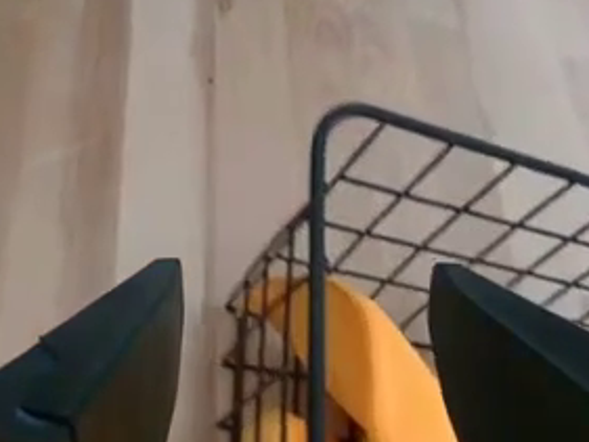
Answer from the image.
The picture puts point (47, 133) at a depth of 0.30 m.
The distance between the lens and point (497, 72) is 0.47 m.
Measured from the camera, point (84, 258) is 0.29 m away.
